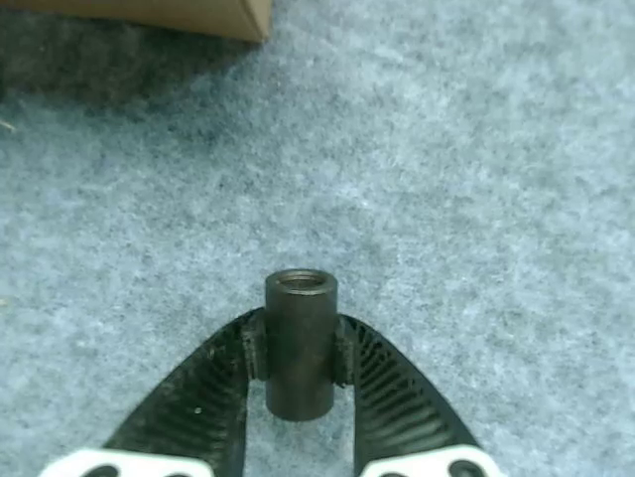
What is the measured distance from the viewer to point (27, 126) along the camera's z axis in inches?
5.35

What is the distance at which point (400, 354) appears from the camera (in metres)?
0.104

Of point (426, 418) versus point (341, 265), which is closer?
point (426, 418)

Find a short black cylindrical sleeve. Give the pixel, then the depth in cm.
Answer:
[300,393], 11.1 cm

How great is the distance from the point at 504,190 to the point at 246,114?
7.8cm

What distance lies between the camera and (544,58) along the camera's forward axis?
126mm

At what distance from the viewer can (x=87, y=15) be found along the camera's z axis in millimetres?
129

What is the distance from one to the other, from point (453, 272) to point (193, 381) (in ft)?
0.256

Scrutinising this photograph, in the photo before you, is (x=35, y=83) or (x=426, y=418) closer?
(x=426, y=418)

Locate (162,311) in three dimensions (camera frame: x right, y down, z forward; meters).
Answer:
(-0.052, 0.022, 0.139)

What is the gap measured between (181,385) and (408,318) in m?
0.069

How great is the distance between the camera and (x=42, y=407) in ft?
0.469

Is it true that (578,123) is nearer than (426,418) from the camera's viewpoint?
No

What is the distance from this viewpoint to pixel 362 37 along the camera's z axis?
0.128 metres

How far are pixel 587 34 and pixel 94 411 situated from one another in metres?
0.185

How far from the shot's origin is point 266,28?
126 millimetres

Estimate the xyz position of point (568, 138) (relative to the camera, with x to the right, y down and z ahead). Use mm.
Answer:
(68, -29, 128)

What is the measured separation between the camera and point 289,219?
134mm
